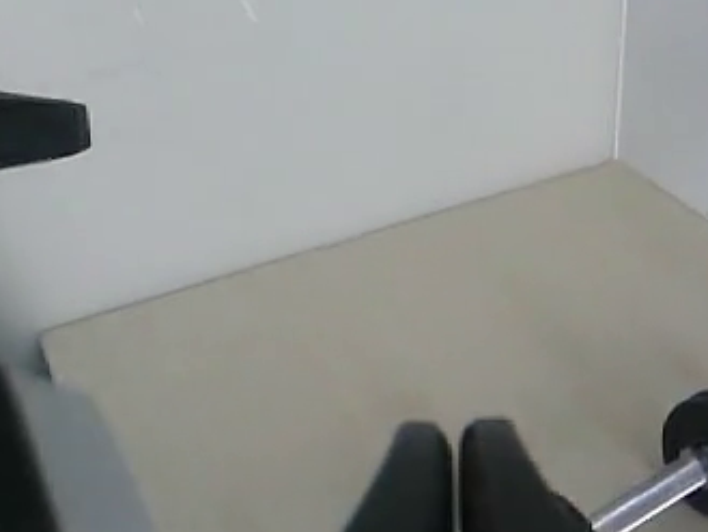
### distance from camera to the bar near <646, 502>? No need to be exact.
About 762 mm.

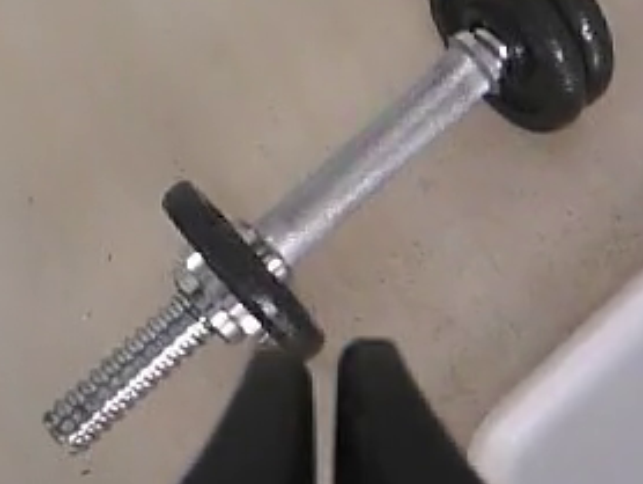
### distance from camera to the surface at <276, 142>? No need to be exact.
About 566 mm.

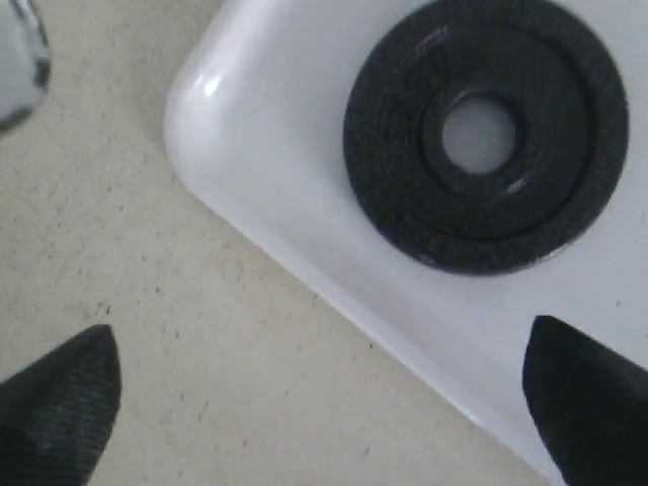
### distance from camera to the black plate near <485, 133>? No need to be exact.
About 175 mm.

